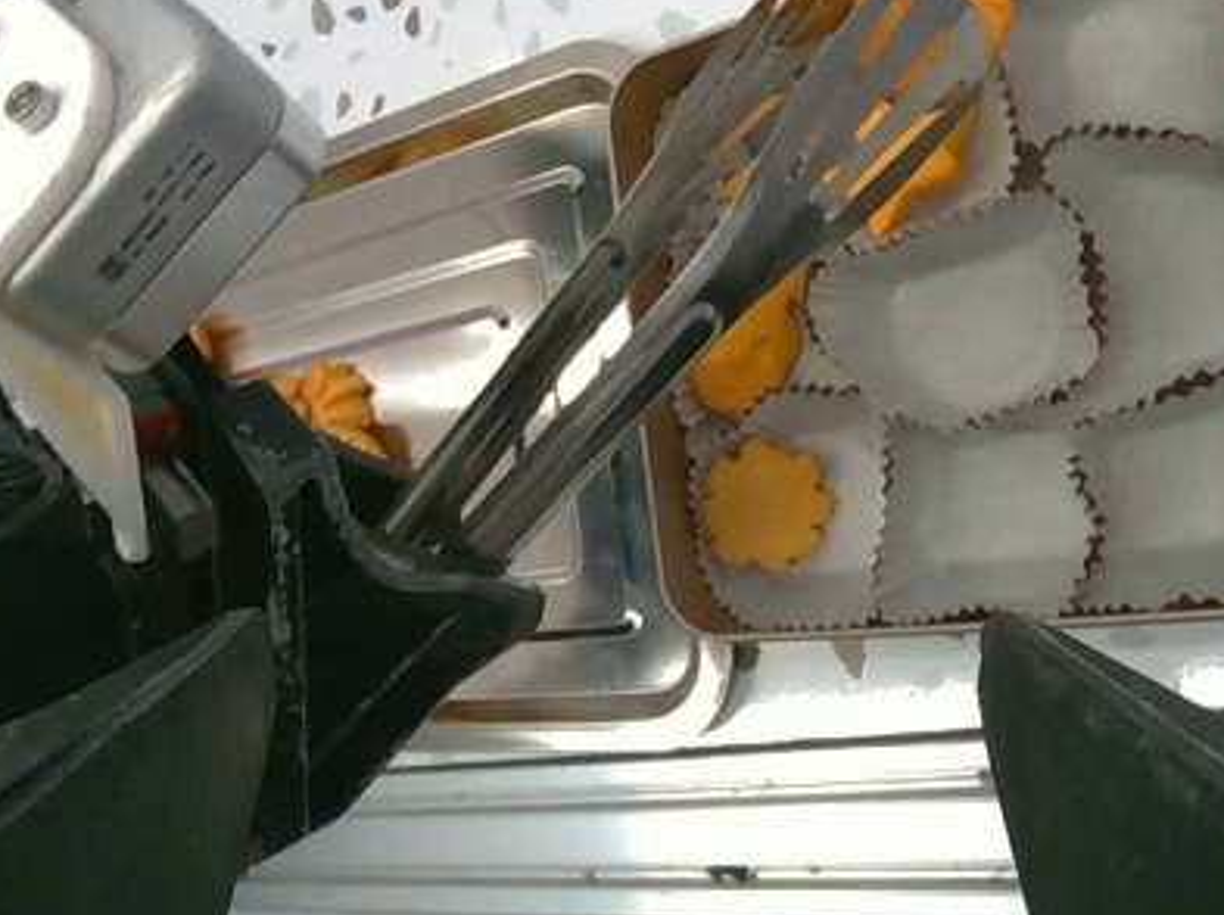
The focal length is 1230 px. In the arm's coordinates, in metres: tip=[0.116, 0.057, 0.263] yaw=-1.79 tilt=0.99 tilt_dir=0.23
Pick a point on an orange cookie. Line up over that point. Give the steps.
Orange cookie: pixel (767, 508)
Going straight down, the gripper lands at: (1088, 544)
Gap right in the image ≈ -0.104 m
Gap up in the image ≈ 0.008 m
Image right, in the arm's axes = (cos(yaw), sin(yaw)) = (cos(-1.79), sin(-1.79)) = (-0.217, -0.976)
Image up, in the arm's axes = (-sin(yaw), cos(yaw)) = (0.976, -0.217)
Move = gap right · image right + gap up · image up = -0.104 · (-0.217, -0.976) + 0.008 · (0.976, -0.217) = (0.030, 0.100) m
New position = tip + move = (0.116, 0.057) + (0.030, 0.100) = (0.146, 0.157) m
Distance to move = √(0.030² + 0.100²) = 0.104 m
Lined up to begin with (within 0.02 m)? 0.104 ≥ 0.02, so no
